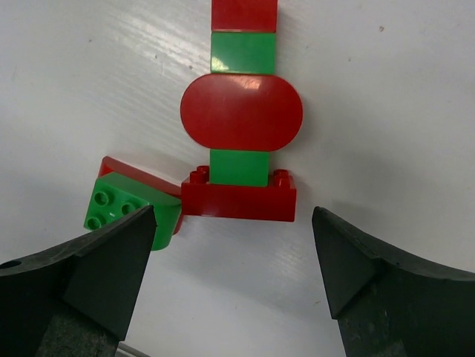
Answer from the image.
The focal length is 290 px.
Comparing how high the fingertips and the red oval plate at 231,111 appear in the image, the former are lower.
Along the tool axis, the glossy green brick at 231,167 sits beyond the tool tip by 2 cm.
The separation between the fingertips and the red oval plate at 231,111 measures 5 cm.
